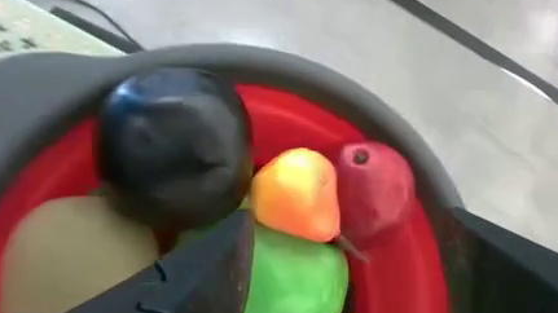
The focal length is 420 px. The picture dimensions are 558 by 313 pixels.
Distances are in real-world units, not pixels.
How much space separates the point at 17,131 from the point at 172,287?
0.349 feet

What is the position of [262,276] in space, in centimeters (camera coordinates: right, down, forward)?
(-0.6, 4.3, 15.2)

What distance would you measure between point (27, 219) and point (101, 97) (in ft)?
0.156

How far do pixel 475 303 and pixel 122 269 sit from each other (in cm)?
11.0

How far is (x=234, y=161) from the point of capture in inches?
5.54

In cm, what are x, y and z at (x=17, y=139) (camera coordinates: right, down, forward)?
(-8.5, -0.6, 14.5)

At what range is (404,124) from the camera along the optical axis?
0.587ft

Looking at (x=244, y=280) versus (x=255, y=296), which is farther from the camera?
(x=255, y=296)

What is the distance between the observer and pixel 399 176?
0.163m

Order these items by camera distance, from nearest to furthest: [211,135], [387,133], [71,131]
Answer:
1. [211,135]
2. [71,131]
3. [387,133]

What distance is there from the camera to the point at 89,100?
0.155 meters

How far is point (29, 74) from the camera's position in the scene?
5.93 inches

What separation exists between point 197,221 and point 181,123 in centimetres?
3.6

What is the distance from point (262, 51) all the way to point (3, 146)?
9.6cm

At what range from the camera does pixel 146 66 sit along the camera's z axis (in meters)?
0.159

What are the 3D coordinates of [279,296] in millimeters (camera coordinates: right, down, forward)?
(0, 51, 153)

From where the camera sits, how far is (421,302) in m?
0.185

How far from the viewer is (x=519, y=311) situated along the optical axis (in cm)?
6.9

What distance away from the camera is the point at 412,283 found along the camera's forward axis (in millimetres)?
189

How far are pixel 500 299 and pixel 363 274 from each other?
127 millimetres

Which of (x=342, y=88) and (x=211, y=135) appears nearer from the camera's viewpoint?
(x=211, y=135)

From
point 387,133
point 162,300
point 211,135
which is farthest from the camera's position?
point 387,133
